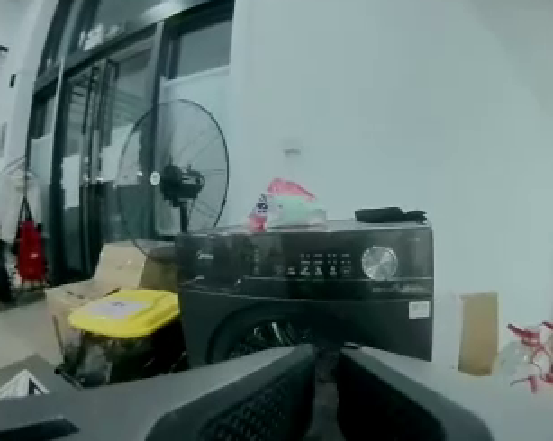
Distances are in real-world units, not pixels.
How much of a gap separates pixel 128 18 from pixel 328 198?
273.7cm

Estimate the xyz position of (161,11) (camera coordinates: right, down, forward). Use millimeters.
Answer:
(-1116, -1842, 2055)

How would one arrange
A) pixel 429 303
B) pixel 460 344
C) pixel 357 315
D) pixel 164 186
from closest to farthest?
pixel 429 303 → pixel 357 315 → pixel 460 344 → pixel 164 186

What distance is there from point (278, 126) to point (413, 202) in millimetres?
788

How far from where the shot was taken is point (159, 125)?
2.123 m

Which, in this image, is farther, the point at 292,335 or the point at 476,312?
the point at 476,312

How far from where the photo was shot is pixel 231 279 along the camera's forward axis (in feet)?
1.970

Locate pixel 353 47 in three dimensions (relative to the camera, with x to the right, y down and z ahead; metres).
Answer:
(0.372, -0.895, 1.210)

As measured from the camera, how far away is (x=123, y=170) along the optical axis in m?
2.297

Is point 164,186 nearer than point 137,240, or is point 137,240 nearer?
point 164,186

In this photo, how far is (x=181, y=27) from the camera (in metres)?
2.129

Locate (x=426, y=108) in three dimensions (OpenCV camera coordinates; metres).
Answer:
(0.691, -0.531, 1.095)

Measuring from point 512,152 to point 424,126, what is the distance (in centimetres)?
44.8

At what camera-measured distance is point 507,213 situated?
974mm

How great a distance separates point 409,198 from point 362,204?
22.3cm

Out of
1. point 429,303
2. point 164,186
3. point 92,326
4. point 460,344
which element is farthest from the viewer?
point 164,186

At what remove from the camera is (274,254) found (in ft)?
1.807

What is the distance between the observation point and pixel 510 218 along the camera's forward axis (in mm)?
968

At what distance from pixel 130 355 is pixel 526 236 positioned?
1660mm

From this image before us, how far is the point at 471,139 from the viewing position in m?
1.023

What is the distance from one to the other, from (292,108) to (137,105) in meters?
1.680

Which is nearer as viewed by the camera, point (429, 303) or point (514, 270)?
point (429, 303)

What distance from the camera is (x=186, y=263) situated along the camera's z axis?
0.664 meters
